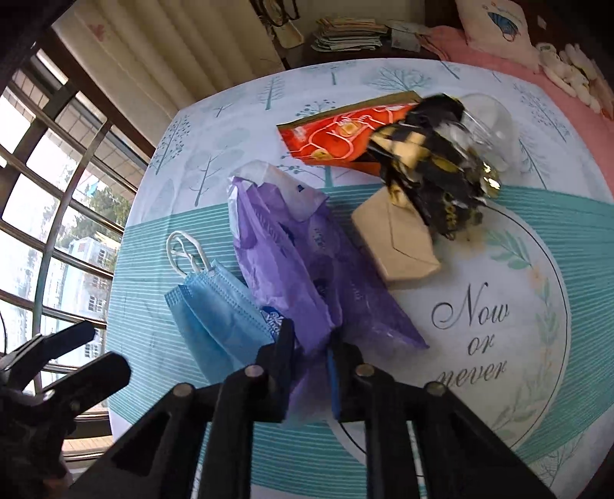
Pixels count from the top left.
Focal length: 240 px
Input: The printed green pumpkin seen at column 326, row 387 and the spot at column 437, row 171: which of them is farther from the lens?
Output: not in frame
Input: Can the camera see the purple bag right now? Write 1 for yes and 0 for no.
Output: 1
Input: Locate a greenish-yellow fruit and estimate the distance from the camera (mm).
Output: not in this picture
